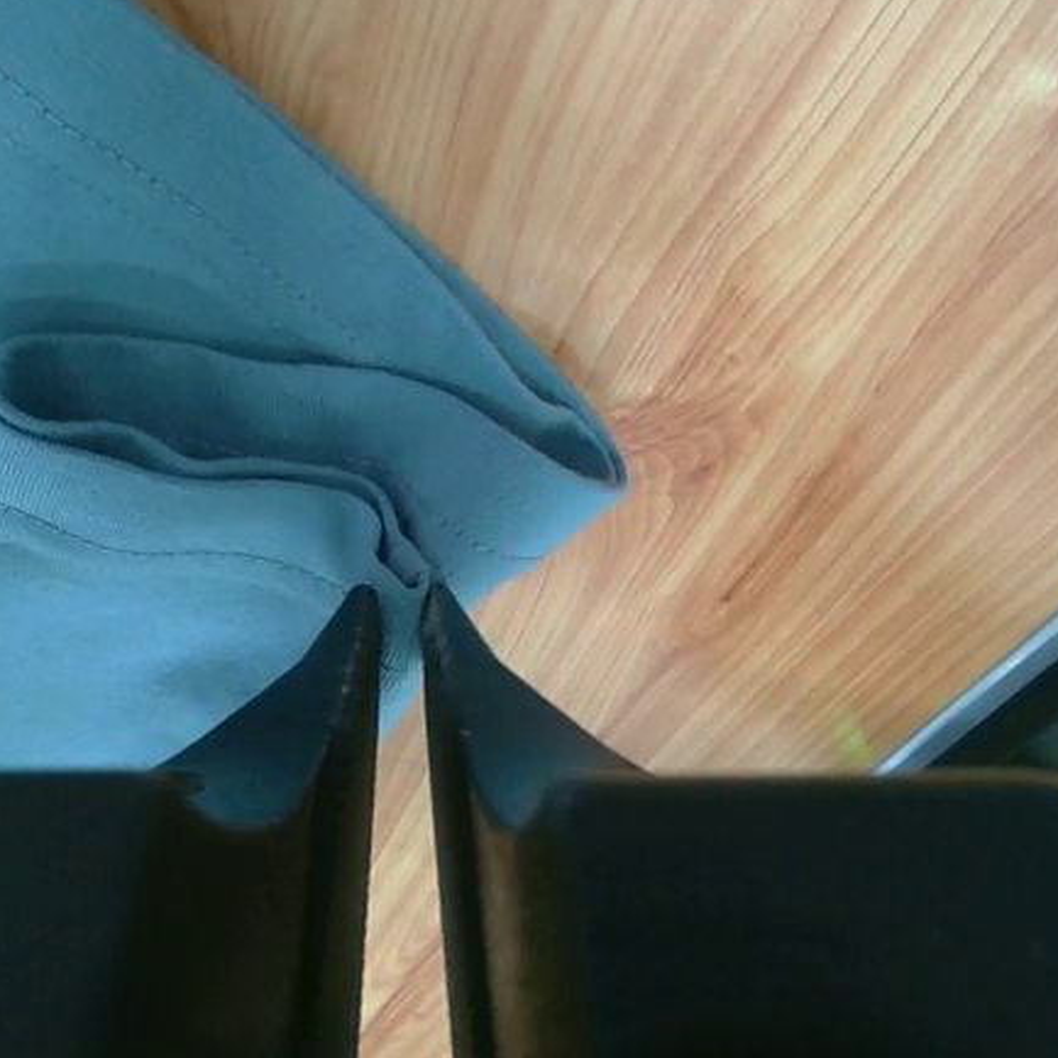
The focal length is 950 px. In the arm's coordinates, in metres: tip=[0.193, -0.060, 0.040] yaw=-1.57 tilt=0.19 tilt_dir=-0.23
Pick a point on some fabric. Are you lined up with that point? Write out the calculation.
Fabric: pixel (47, 382)
Where the gripper would land: (401, 591)
Offset right in the image ≈ -0.050 m
Offset up in the image ≈ 0.037 m
Image right, in the arm's axes = (cos(yaw), sin(yaw)) = (cos(-1.57), sin(-1.57)) = (0.001, -1.000)
Image up, in the arm's axes = (-sin(yaw), cos(yaw)) = (1.000, 0.001)
Move = offset right × image right + offset up × image up = -0.050 × (0.001, -1.000) + 0.037 × (1.000, 0.001) = (0.037, 0.050) m
New position = tip + move = (0.193, -0.060) + (0.037, 0.050) = (0.230, -0.010) m
Distance to move = √(0.037² + 0.050²) = 0.062 m
Lined up (within 0.02 m)? 0.062 ≥ 0.02, so no
